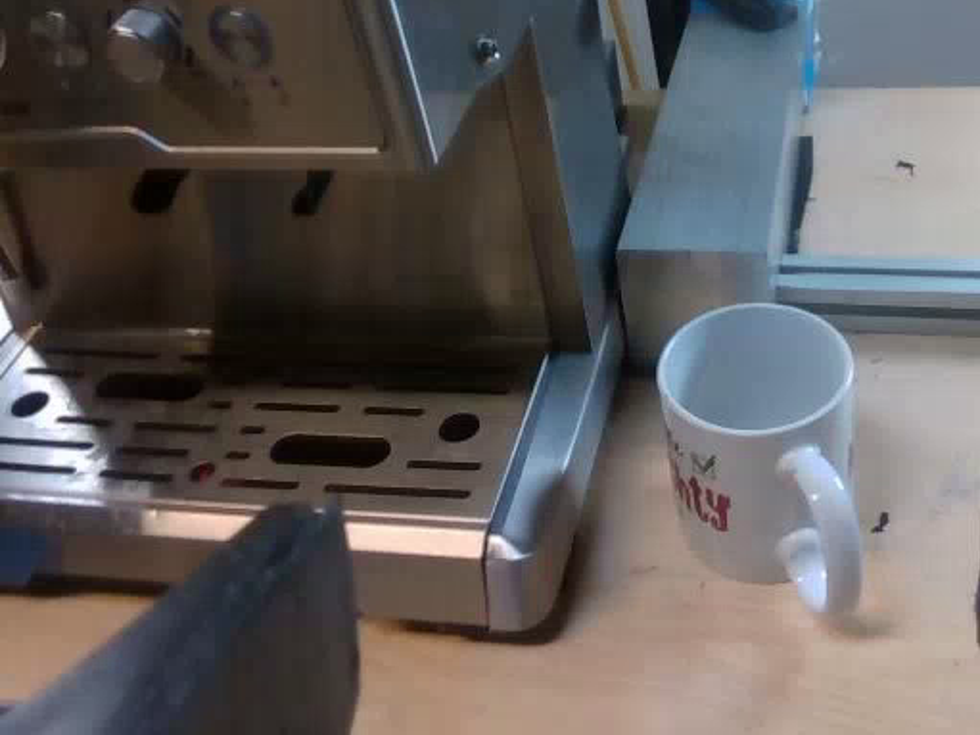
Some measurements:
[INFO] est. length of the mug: 5 inches
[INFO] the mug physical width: 3 inches
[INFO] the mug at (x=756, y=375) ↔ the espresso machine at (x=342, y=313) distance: 8 inches
